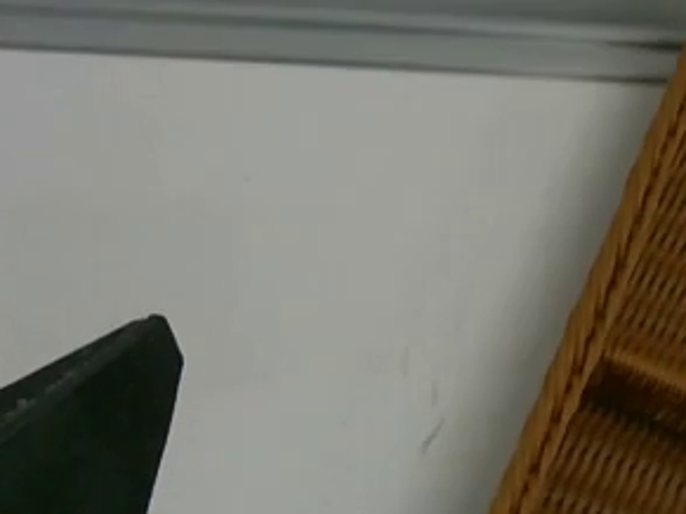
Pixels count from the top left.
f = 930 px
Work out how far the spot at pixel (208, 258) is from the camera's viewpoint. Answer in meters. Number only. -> 0.473
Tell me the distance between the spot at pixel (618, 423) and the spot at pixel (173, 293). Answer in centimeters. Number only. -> 22.2
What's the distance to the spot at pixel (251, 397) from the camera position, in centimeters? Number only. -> 44.0
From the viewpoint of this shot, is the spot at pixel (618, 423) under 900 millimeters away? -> yes
